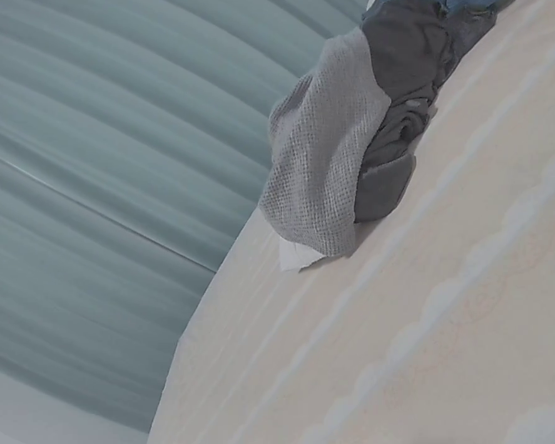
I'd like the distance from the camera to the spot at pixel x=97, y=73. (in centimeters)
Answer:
The spot at pixel x=97, y=73 sits about 138.3 cm away.
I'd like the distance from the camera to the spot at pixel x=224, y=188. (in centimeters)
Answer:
The spot at pixel x=224, y=188 sits about 156.3 cm away.
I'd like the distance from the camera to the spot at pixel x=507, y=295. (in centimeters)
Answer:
The spot at pixel x=507, y=295 sits about 10.3 cm away.
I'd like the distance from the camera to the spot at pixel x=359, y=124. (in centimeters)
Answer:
The spot at pixel x=359, y=124 sits about 25.3 cm away.
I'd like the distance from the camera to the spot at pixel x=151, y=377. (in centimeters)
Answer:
The spot at pixel x=151, y=377 sits about 195.3 cm away.
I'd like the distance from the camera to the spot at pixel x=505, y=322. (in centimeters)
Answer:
The spot at pixel x=505, y=322 sits about 9.7 cm away.
